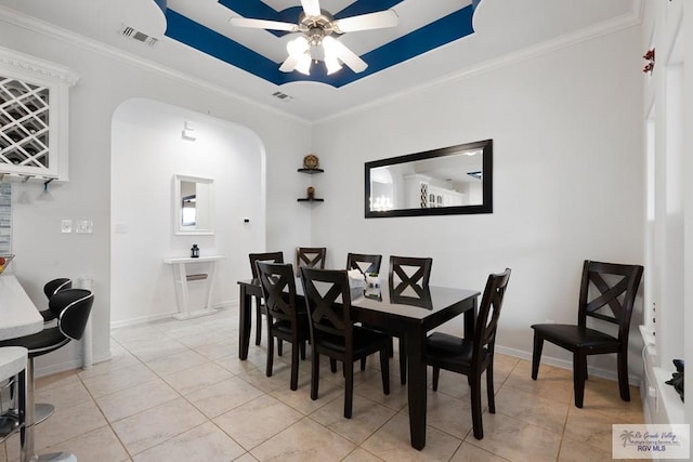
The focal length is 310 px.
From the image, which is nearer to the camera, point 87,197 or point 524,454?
point 524,454

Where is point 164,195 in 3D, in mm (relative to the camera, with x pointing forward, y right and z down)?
(4422, -2567, -503)

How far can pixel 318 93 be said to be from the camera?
3.87 meters

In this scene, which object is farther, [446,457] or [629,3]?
[629,3]

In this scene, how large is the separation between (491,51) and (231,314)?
176 inches

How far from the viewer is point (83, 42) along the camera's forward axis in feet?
9.01

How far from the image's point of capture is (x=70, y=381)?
247 centimetres

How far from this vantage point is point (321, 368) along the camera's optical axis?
2756 mm

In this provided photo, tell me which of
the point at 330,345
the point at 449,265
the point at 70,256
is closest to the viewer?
the point at 330,345

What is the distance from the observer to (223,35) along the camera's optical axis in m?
3.11

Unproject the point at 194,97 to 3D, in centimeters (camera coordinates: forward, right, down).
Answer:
(353, -171, -150)

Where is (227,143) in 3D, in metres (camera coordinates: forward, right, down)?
(5.06, -1.91, -1.41)

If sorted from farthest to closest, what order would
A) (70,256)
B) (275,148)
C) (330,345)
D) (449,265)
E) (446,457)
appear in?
(275,148)
(449,265)
(70,256)
(330,345)
(446,457)

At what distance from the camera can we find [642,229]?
239 centimetres

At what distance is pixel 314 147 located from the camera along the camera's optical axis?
4871 millimetres

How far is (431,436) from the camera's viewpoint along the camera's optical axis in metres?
1.83

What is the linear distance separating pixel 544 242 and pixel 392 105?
2330 mm

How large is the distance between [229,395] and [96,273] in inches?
67.6

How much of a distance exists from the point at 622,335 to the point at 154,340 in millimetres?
4255

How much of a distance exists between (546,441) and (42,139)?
410cm

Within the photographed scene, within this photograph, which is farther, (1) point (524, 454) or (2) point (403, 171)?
(2) point (403, 171)

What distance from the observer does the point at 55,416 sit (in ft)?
6.57

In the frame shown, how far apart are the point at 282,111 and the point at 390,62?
1.81 meters
